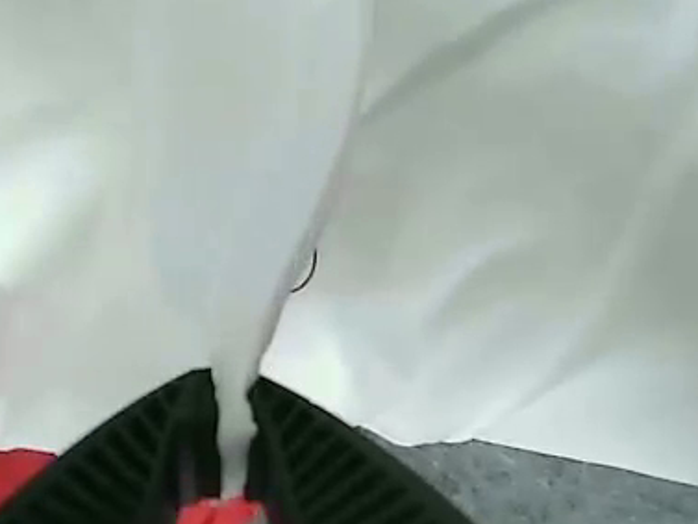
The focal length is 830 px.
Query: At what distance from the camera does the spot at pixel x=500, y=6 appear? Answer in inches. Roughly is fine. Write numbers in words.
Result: Eight inches
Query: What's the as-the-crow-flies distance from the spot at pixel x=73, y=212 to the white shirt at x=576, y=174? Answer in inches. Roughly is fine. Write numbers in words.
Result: Five inches
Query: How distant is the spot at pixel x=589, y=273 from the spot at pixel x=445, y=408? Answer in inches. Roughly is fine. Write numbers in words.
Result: Two inches
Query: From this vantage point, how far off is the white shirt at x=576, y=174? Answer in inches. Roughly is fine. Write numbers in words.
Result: Eight inches
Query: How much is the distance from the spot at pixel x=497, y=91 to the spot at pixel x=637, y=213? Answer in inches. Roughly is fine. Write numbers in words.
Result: Two inches
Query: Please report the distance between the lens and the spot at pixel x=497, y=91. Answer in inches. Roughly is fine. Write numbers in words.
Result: Eight inches
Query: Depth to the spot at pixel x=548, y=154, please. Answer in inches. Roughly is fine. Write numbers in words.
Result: Eight inches
